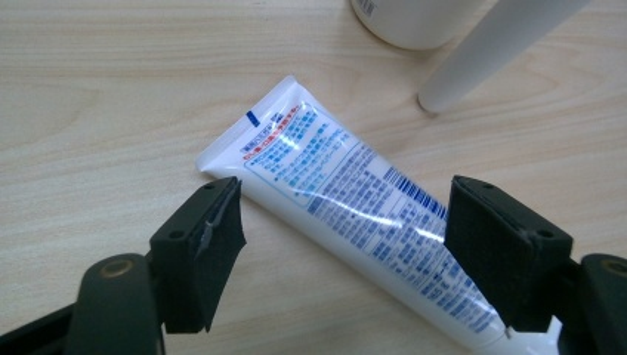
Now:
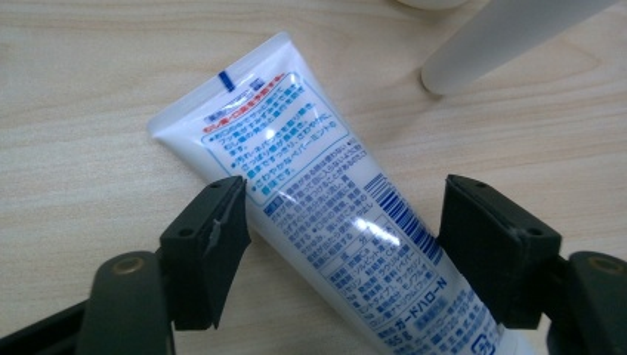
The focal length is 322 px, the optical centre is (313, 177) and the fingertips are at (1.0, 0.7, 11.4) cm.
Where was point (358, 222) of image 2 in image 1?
[385, 204]
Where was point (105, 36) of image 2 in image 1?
[171, 80]
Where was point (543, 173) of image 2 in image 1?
[528, 172]
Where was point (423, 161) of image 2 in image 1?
[428, 166]
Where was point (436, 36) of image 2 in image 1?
[427, 69]
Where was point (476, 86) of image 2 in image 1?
[463, 105]
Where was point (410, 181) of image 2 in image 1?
[419, 181]
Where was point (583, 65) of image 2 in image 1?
[544, 86]
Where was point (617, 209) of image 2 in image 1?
[595, 198]
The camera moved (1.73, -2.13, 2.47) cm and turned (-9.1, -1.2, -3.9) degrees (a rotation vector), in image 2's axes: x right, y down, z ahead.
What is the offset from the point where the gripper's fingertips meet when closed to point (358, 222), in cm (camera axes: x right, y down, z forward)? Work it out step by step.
Match in image 1: (385, 204)
Lens distortion: small
Without the rotation = (385, 204) rotated by (9.1, 1.2, 3.9) degrees = (392, 158)
Shift in y = 158 − 222 = -64 px
Pixels from centre = 158 − 177 = -19 px
Depth = (focal length × move down − pixels from centre × move ahead) / shift = (322 × (-2.13) − (-19) × 2.47) / (-64) = (-685.86 − (-46.93)) / (-64) = -638.93 / (-64) = 10.0 cm
Right of the camera = (x − centre x) × depth / focal length = (358 − 313) × 10.0 / 322 = 1.4 cm
Down from the camera = (y − centre y) × depth / focal length = (222 − 177) × 10.0 / 322 = 1.4 cm
From the fingertips = (right, down, depth) − fingertips = (1.4, 1.4, 10.0) − (1.0, 0.7, 11.4) = (0.4, 0.7, -1.4) cm
Between the fingers? yes
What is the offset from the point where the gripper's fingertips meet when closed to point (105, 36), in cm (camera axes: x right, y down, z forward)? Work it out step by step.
Match in image 1: (171, 80)
Lens distortion: small
Without the rotation = (171, 80) rotated by (9.1, 1.2, 3.9) degrees = (179, 12)
Shift in x = 179 − 105 = 74 px
Pixels from centre = 179 − 313 = -134 px
Depth = (focal length × move right − pixels from centre × move ahead) / shift = (322 × 1.73 − (-134) × 2.47) / 74 = (557.06 − (-330.98)) / 74 = 888.04 / 74 = 12.0 cm
Right of the camera = (x − centre x) × depth / focal length = (105 − 313) × 12.0 / 322 = -7.8 cm
Down from the camera = (y − centre y) × depth / focal length = (36 − 177) × 12.0 / 322 = -5.3 cm
From the fingertips = (right, down, depth) − fingertips = (-7.8, -5.3, 12.0) − (1.0, 0.7, 11.4) = (-8.8, -6.0, 0.6) cm
Between the fingers? no
